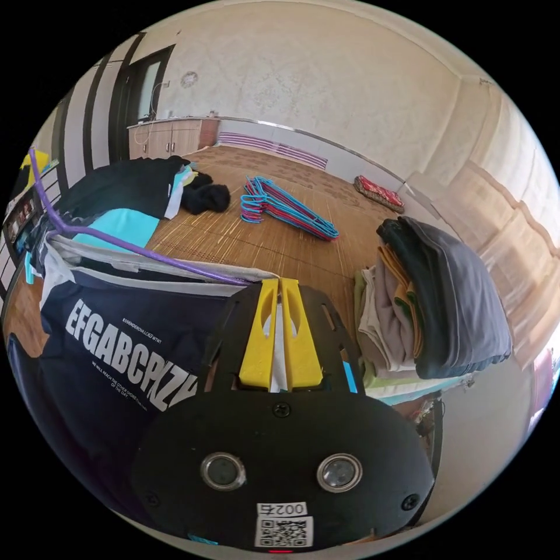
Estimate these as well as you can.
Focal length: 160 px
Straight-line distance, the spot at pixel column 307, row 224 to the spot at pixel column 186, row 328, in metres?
0.548 m.

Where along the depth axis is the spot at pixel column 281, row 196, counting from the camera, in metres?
0.720 m.

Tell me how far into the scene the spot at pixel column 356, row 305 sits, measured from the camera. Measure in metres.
0.449 m.

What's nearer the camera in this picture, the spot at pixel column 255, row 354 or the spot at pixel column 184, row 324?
The spot at pixel column 255, row 354.

